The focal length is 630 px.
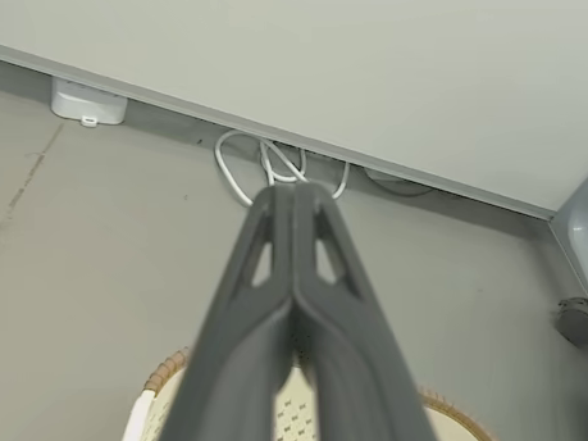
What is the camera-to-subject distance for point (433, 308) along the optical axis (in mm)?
817

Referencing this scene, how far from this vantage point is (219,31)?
72.9cm

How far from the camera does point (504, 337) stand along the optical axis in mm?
827

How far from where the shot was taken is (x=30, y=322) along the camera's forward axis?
0.602 metres

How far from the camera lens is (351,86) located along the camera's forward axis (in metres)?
0.784

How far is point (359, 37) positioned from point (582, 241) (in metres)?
0.470

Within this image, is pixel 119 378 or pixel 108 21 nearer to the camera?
pixel 119 378

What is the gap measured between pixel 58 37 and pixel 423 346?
1.875 feet

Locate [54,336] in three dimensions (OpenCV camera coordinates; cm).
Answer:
(-22.4, 10.8, 60.3)

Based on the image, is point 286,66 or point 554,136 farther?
point 554,136

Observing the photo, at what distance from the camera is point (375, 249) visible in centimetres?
85.1

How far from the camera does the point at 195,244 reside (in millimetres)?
743

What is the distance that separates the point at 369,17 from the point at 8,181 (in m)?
0.454

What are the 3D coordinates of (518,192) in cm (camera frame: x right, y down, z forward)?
(33.2, -4.1, 91.6)

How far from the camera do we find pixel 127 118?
33.61 inches

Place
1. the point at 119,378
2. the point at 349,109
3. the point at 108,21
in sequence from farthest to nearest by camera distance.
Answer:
the point at 349,109, the point at 108,21, the point at 119,378

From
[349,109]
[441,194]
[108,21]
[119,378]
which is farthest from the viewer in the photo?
[441,194]

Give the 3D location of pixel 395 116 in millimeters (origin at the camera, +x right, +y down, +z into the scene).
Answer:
(135, -139, 817)

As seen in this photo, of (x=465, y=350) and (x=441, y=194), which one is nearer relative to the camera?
(x=465, y=350)

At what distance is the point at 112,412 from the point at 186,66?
40.7 centimetres

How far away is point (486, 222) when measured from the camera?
3.260ft

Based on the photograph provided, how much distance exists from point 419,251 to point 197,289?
1.107 feet

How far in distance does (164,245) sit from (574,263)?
58.1 centimetres
